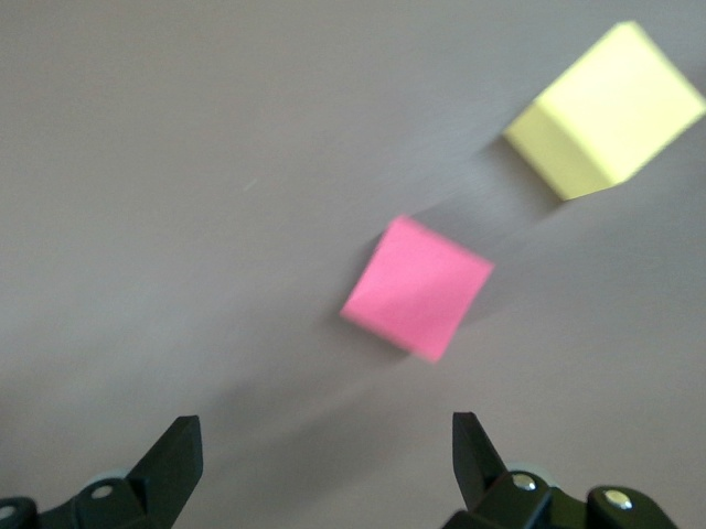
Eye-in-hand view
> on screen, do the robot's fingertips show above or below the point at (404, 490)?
Above
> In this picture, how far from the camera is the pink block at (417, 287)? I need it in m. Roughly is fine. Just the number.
0.23
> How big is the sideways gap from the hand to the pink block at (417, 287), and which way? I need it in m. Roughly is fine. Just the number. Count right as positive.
0.05
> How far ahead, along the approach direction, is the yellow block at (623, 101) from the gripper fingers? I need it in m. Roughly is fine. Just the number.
0.07
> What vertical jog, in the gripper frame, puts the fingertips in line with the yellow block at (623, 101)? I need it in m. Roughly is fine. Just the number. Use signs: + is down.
-0.14
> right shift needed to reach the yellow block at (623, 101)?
Yes
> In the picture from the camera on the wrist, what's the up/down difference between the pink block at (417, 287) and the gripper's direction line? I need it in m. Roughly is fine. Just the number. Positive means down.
-0.04
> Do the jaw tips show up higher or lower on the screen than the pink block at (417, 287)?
Lower
